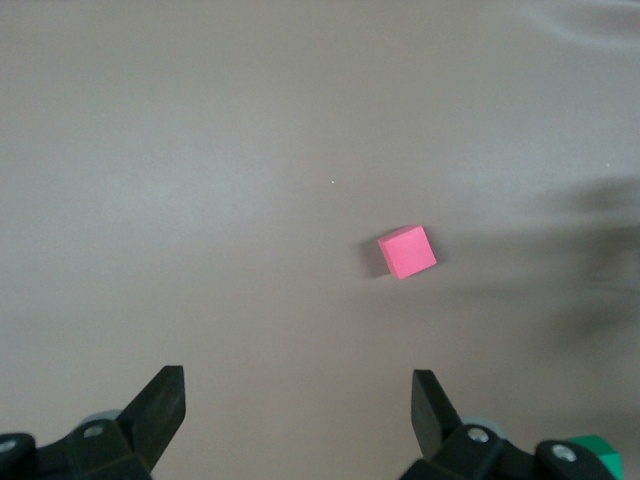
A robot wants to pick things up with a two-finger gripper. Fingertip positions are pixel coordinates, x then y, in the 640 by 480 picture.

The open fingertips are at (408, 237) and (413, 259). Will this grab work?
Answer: No

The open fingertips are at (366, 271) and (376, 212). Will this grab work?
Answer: No

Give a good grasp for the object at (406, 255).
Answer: [[398, 221], [412, 278]]

